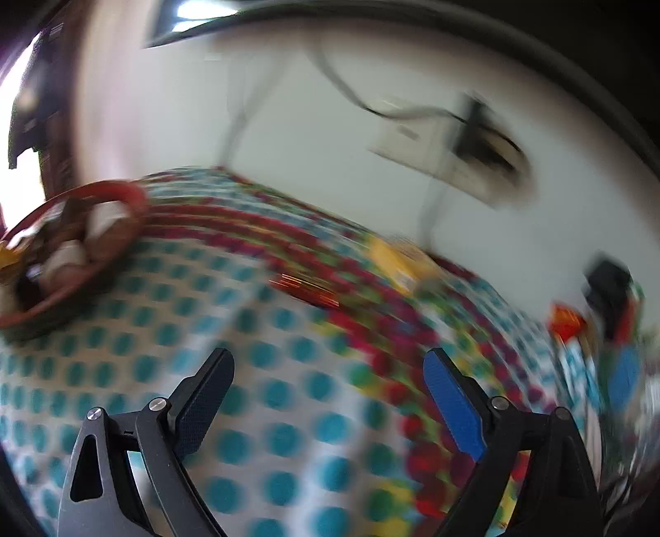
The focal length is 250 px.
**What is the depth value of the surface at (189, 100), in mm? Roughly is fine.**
395 millimetres

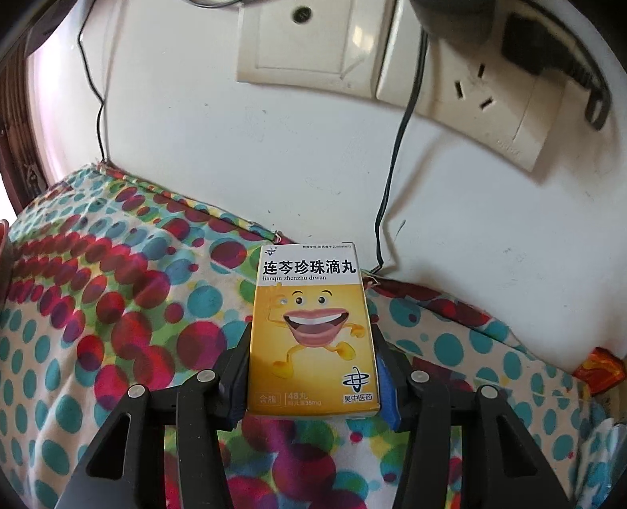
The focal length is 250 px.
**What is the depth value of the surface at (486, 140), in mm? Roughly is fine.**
85 millimetres

